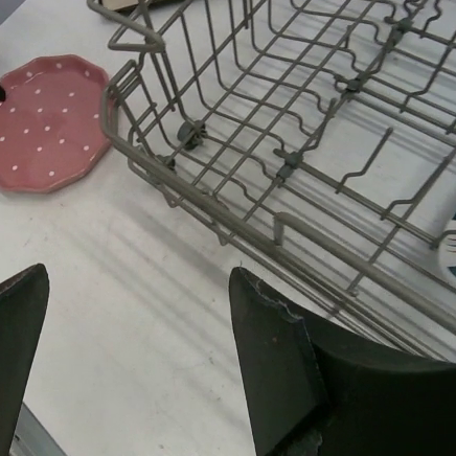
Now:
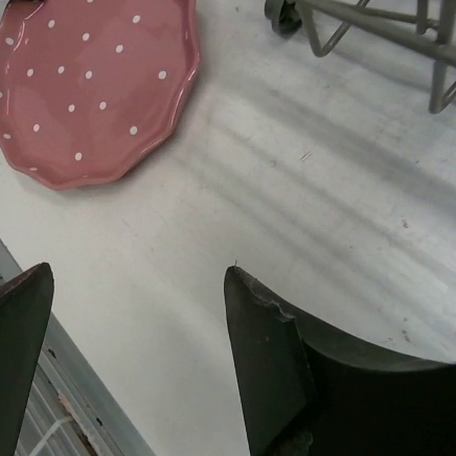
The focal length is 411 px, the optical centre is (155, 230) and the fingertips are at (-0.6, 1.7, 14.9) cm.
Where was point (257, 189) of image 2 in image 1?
[136, 275]
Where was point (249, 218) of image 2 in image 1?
[130, 293]
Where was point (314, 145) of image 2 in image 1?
[169, 251]
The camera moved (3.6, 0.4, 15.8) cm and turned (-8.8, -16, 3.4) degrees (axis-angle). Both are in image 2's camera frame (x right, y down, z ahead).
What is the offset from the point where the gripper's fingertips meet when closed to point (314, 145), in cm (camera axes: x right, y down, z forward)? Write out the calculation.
Same point in image 1: (169, 251)
Lens distortion: small
Corrected for the turn = (169, 251) rotated by (8.8, 16, -3.4) degrees = (288, 182)
Shift in y = 182 − 145 = 37 px
Pixels from centre = 182 − 230 = -48 px
Depth = (focal length × move down − pixels from centre × move ahead) / shift = (411 × 0.4 − (-48) × 15.8) / 37 = (164.4 − (-758.4)) / 37 = 922.8 / 37 = 24.9 cm
Right of the camera = (x − centre x) × depth / focal length = (314 − 155) × 24.9 / 411 = 9.6 cm
Down from the camera = (y − centre y) × depth / focal length = (145 − 230) × 24.9 / 411 = -5.1 cm
Offset = (right, down, depth) − fingertips = (9.6, -5.1, 24.9) − (-0.6, 1.7, 14.9) = (10.2, -6.8, 10.0) cm
If I closed now, would that point be between the fingertips? no
